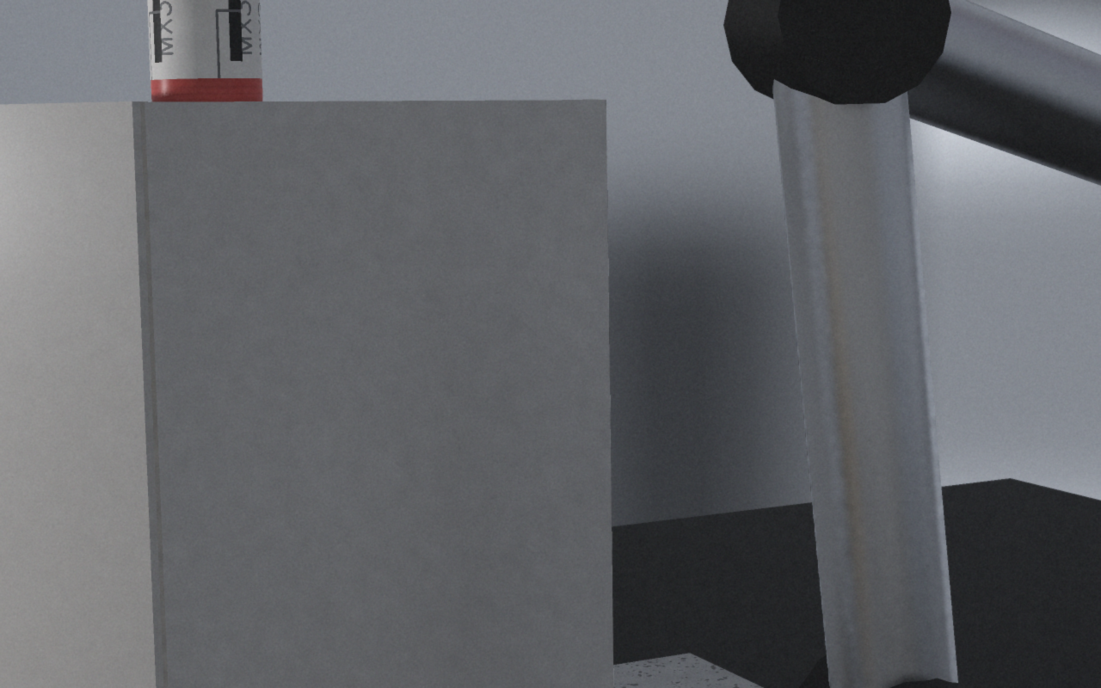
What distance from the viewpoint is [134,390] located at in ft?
3.616

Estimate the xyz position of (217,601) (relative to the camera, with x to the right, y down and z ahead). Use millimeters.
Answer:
(-197, 152, 1154)

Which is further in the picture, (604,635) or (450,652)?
(604,635)

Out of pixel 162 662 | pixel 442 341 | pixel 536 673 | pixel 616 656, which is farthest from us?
pixel 616 656

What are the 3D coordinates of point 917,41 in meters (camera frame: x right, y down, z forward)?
(0.200, -0.165, 1.067)

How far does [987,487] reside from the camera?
724.3 centimetres

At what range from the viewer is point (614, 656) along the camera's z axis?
506.7cm

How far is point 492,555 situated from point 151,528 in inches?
13.68

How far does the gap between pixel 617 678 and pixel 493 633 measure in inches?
16.78

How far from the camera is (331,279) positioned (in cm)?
122.9

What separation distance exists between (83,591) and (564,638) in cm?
45.6

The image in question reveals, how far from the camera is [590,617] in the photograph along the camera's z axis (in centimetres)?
152.1

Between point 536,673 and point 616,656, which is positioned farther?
point 616,656

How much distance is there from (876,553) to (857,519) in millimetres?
23

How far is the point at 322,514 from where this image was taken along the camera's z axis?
1234mm

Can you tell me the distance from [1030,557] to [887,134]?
524.0cm

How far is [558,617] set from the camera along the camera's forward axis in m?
1.481

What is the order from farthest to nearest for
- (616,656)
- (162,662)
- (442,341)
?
(616,656) > (442,341) > (162,662)

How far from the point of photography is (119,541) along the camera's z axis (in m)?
1.122

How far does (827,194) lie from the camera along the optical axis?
109.1 cm

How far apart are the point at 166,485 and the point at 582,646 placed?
49.3 cm

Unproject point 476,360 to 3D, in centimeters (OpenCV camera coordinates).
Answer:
(-5.2, 1.2, 137.1)

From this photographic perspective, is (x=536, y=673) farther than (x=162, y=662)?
Yes
